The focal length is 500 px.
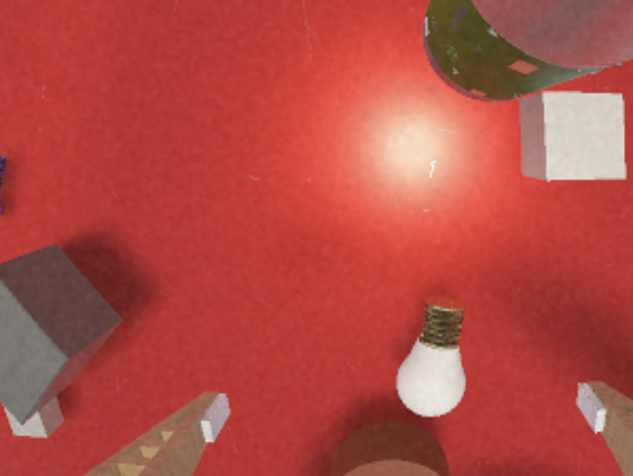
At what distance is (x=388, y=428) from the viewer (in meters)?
0.21

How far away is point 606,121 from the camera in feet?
0.51

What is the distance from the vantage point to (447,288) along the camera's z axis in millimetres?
206

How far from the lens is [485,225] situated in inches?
7.87

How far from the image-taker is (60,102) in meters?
0.21

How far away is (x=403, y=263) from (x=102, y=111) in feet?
0.49

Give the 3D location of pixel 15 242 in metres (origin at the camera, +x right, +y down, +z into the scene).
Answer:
(-0.155, -0.001, 0.228)

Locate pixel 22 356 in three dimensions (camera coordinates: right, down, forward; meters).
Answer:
(-0.123, 0.045, 0.181)

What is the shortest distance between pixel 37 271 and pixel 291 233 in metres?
0.11

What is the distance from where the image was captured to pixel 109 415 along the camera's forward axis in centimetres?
23.9

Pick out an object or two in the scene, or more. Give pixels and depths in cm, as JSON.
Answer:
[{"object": "bulb", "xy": [435, 360], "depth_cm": 18.7}, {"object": "block", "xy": [572, 136], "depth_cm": 15.9}]

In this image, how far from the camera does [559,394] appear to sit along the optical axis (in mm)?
208

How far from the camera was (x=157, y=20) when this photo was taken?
0.662 ft
